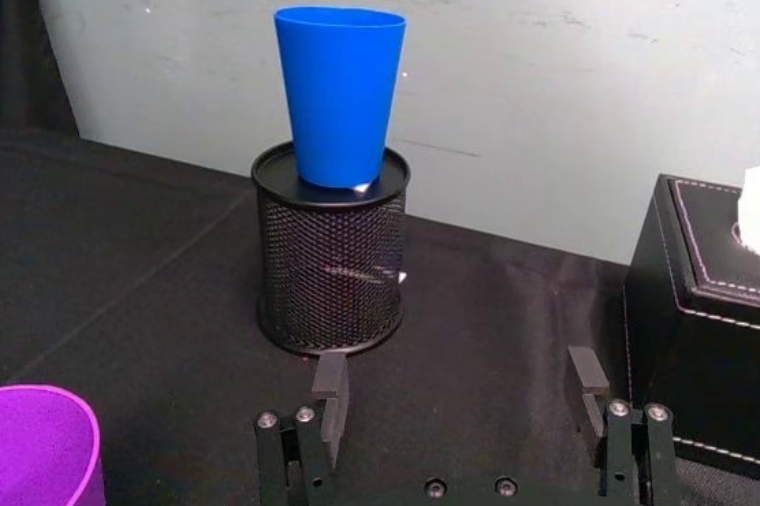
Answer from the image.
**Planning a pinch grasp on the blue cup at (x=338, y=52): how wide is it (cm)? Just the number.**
4.9

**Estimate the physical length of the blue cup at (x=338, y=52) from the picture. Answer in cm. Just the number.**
9.5

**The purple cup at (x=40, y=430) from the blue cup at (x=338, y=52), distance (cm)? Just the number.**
17.3

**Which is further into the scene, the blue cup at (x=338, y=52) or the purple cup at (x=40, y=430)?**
blue cup

